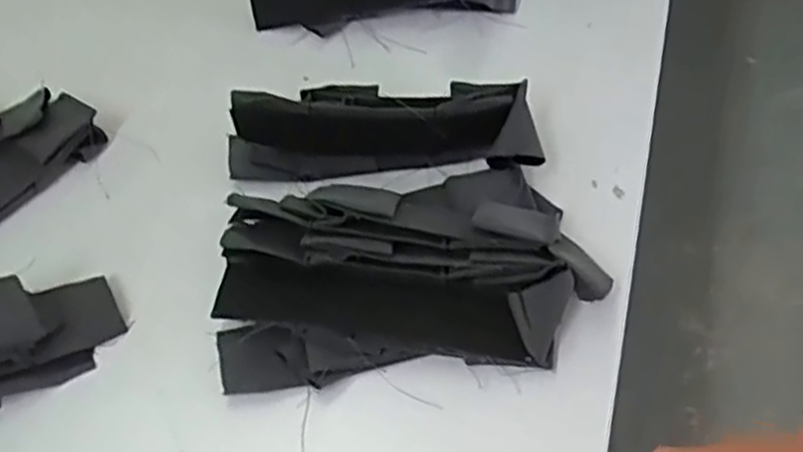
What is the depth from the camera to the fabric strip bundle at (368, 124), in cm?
49.5
